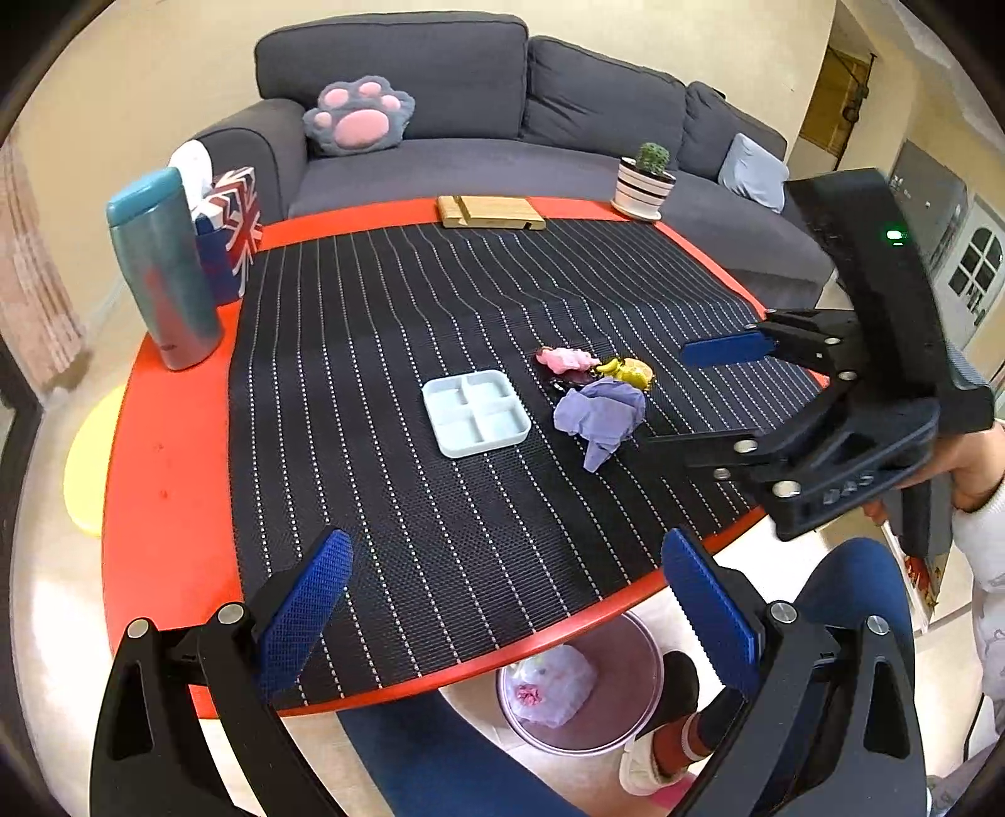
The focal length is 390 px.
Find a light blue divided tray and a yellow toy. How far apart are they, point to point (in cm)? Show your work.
Light blue divided tray: at (476, 412), depth ≈ 23.8 cm
Yellow toy: at (629, 371), depth ≈ 26.1 cm
Gap across the image ≈ 10.9 cm
Depth gap = 26.1 - 23.8 = 2.3 cm
Total distance = sqrt(gap across the image^2 + depth gap^2) = sqrt(10.9^2 + 2.3^2) = 11.1 cm
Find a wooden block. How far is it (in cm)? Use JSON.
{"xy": [490, 212], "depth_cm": 42.4}
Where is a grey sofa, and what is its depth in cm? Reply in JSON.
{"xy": [503, 95], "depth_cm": 84.8}
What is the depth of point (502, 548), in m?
0.198
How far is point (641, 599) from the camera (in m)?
0.190
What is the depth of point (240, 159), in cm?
39.4
